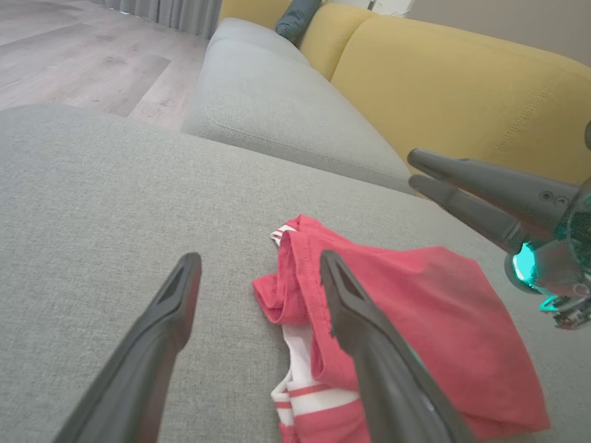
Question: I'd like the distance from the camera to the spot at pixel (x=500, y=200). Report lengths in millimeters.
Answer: 162 millimeters

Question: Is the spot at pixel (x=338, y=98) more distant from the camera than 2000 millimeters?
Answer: No

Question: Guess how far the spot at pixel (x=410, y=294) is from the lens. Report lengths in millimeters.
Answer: 232 millimeters

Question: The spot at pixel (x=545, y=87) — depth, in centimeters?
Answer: 63.4 centimeters

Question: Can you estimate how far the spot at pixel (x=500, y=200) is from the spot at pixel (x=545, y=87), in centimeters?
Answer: 65.9 centimeters

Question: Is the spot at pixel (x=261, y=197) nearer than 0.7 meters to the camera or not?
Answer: Yes

